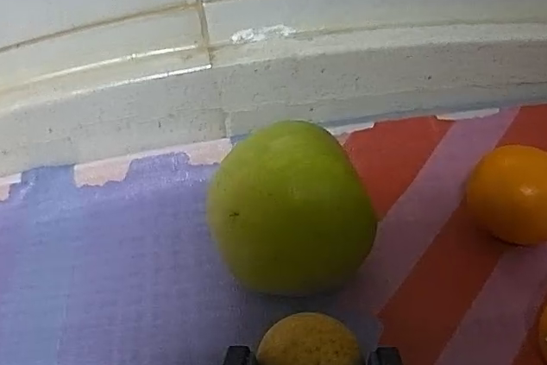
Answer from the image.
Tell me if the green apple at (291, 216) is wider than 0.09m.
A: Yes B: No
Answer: B
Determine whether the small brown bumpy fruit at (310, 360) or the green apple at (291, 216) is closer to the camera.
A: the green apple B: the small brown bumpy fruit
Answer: B
